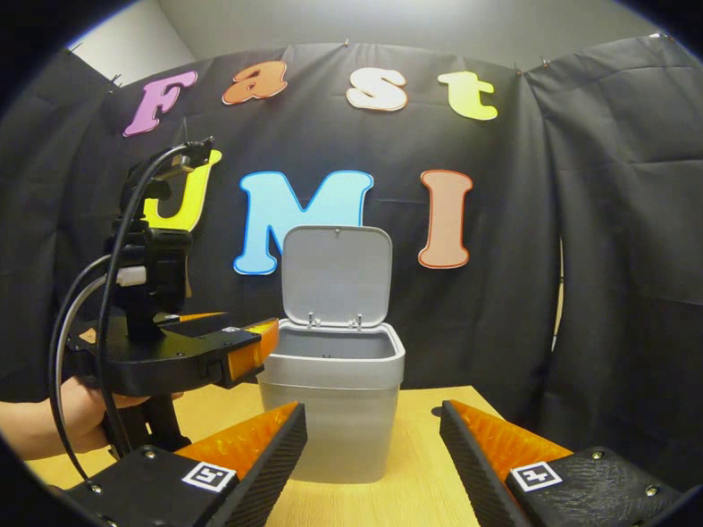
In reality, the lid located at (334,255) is 18.8 centimeters wide.
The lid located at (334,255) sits 46.5 centimeters from the camera.
